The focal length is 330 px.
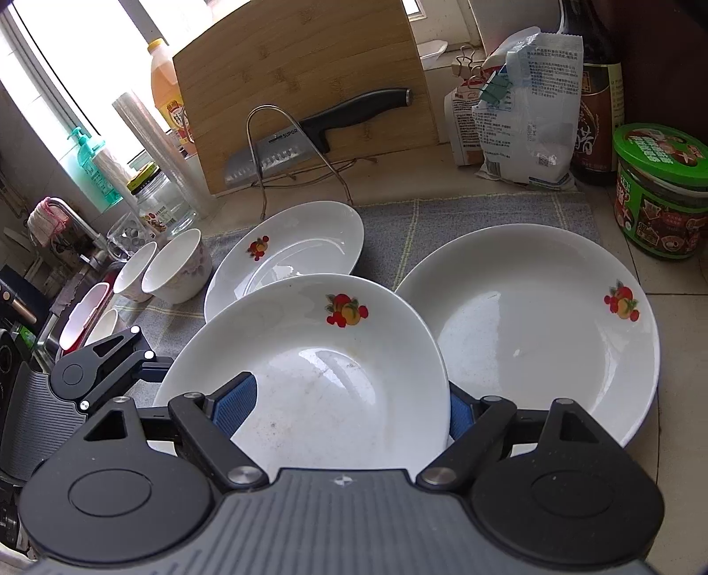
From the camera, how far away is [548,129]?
0.706ft

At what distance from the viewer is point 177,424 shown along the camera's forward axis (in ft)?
0.254

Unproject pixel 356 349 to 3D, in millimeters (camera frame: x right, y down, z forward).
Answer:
(8, 24, 163)

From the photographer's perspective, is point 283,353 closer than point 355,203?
Yes

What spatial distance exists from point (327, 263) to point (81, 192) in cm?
95.9

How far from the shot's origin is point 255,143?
0.374 m

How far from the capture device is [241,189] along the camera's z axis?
575 mm

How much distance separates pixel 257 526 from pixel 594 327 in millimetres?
219

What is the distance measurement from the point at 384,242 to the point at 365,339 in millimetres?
171

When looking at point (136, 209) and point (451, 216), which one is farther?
point (136, 209)

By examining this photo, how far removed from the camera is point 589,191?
23.9cm

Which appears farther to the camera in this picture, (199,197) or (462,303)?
(199,197)

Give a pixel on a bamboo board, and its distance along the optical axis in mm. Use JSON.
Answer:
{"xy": [300, 84], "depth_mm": 315}

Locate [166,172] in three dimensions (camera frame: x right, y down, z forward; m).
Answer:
(-0.316, -0.232, 0.500)

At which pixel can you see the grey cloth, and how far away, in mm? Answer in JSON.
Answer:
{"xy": [464, 212], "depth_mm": 289}

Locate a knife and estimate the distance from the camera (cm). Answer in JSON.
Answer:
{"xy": [318, 128], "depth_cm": 32.2}

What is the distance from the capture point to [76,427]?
0.143m

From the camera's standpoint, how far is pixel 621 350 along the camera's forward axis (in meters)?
0.141

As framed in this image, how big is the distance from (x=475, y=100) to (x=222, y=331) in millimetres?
326

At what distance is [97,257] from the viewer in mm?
703
